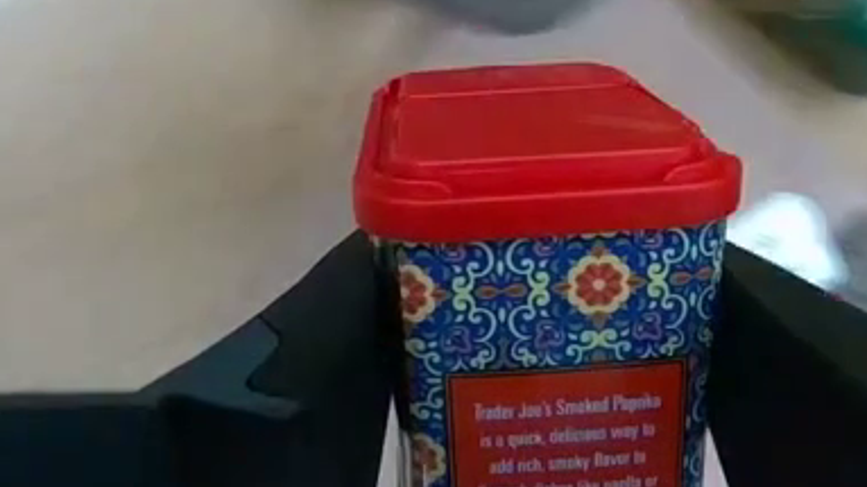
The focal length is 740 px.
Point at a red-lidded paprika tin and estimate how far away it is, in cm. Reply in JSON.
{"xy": [548, 291], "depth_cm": 8.5}
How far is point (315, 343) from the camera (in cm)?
7.0
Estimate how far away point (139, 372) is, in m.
0.193
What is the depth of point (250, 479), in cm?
4.9
